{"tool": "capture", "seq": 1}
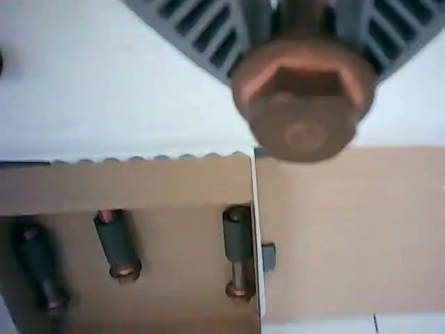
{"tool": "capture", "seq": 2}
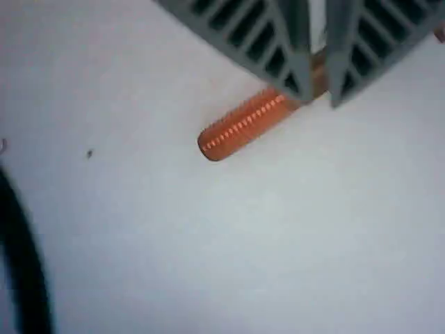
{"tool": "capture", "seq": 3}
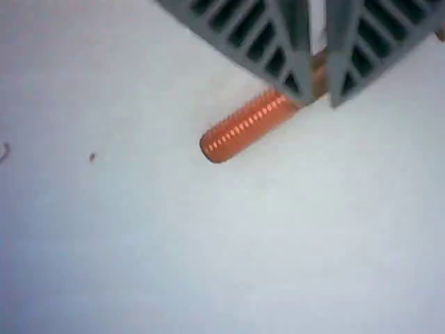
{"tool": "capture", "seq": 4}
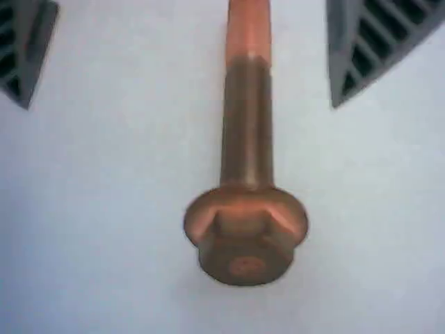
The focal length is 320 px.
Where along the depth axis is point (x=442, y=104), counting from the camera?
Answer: 11.9 cm
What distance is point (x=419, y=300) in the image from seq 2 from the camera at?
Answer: 16.0 cm
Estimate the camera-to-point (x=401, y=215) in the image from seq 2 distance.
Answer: 17.8 cm
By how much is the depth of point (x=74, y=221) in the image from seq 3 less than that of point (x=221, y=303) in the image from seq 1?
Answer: 11.6 cm
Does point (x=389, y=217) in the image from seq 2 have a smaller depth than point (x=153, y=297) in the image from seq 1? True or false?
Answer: true
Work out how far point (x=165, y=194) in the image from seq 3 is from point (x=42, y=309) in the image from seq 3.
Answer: 8.4 cm
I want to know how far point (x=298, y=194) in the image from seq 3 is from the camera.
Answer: 18.6 cm
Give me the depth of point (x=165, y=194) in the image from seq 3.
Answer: 18.6 cm
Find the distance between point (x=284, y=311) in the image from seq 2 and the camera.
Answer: 15.8 cm
